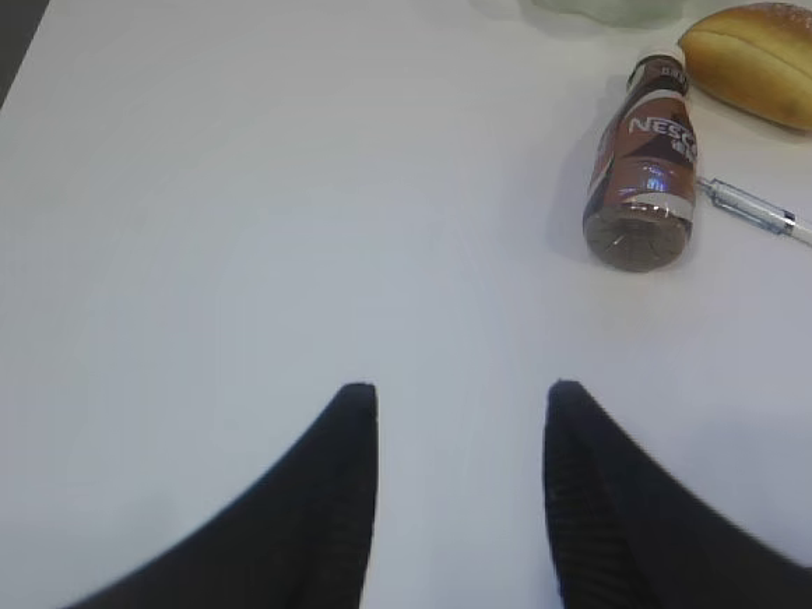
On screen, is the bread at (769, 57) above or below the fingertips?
above
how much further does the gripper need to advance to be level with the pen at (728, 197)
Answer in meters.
0.302
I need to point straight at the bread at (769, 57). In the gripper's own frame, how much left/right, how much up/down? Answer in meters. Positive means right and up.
(0.194, 0.030)
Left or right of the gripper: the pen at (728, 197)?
right
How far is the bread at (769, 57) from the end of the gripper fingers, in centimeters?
39.4
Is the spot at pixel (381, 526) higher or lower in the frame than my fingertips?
lower
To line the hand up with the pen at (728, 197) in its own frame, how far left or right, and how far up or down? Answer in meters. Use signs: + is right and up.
(0.166, -0.048)
